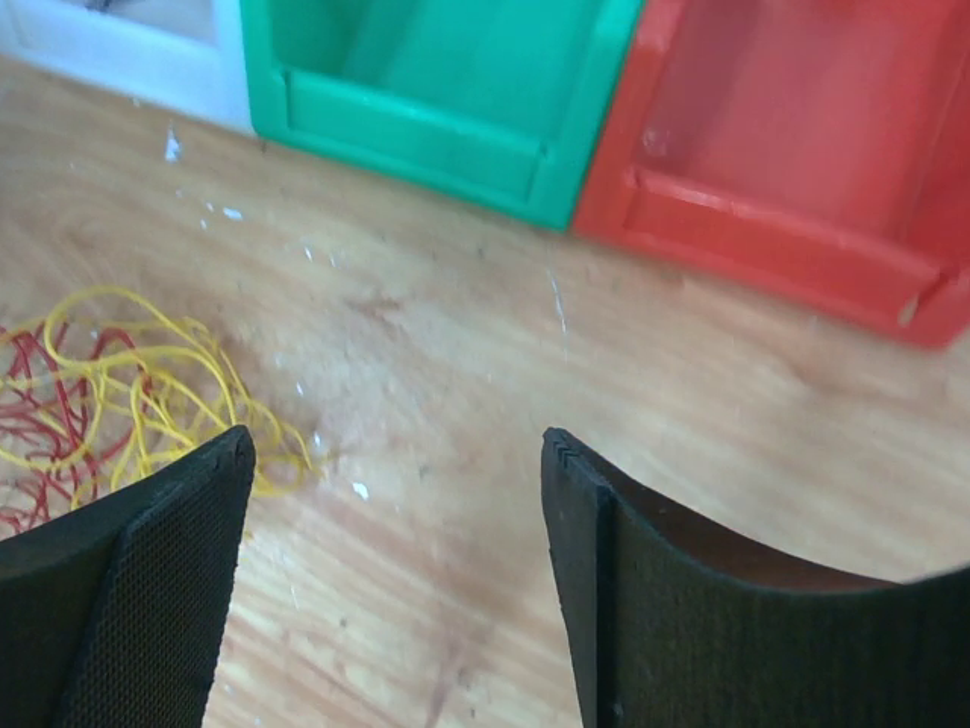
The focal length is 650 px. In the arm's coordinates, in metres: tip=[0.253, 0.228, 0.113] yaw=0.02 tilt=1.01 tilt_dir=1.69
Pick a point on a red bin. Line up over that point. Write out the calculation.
Red bin: at (834, 163)
Where the gripper would land: (451, 448)
Offset right in the picture ≈ 0.140 m
Offset up in the picture ≈ 0.103 m
Picture right, in the arm's axes = (cos(yaw), sin(yaw)) = (cos(0.02), sin(0.02)) = (1.000, 0.020)
Picture up, in the arm's axes = (-sin(yaw), cos(yaw)) = (-0.020, 1.000)
Move = offset right * picture right + offset up * picture up = 0.140 * (1.000, 0.020) + 0.103 * (-0.020, 1.000) = (0.138, 0.106) m
Goal = tip + move = (0.253, 0.228) + (0.138, 0.106) = (0.391, 0.334) m
Length of the move = sqrt(0.138^2 + 0.106^2) = 0.174 m
Lined up already (within 0.02 m)? 0.174 >= 0.02, so no
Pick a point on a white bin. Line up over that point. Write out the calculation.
White bin: at (155, 49)
Where the gripper would land: (451, 448)
Offset right in the picture ≈ -0.103 m
Offset up in the picture ≈ 0.143 m
Picture right, in the arm's axes = (cos(yaw), sin(yaw)) = (cos(0.02), sin(0.02)) = (1.000, 0.020)
Picture up, in the arm's axes = (-sin(yaw), cos(yaw)) = (-0.020, 1.000)
Move = offset right * picture right + offset up * picture up = -0.103 * (1.000, 0.020) + 0.143 * (-0.020, 1.000) = (-0.106, 0.141) m
Goal = tip + move = (0.253, 0.228) + (-0.106, 0.141) = (0.147, 0.369) m
Length of the move = sqrt((-0.106)^2 + 0.141^2) = 0.176 m
Lined up already (within 0.02 m)? 0.176 >= 0.02, so no
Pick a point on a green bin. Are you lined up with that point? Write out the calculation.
Green bin: at (450, 91)
Where the gripper would land: (451, 448)
Offset right in the picture ≈ 0.000 m
Offset up in the picture ≈ 0.141 m
Picture right, in the arm's axes = (cos(yaw), sin(yaw)) = (cos(0.02), sin(0.02)) = (1.000, 0.020)
Picture up, in the arm's axes = (-sin(yaw), cos(yaw)) = (-0.020, 1.000)
Move = offset right * picture right + offset up * picture up = 0.000 * (1.000, 0.020) + 0.141 * (-0.020, 1.000) = (-0.003, 0.141) m
Goal = tip + move = (0.253, 0.228) + (-0.003, 0.141) = (0.250, 0.369) m
Length of the move = sqrt((-0.003)^2 + 0.141^2) = 0.141 m
Lined up (within 0.02 m)? 0.141 >= 0.02, so no
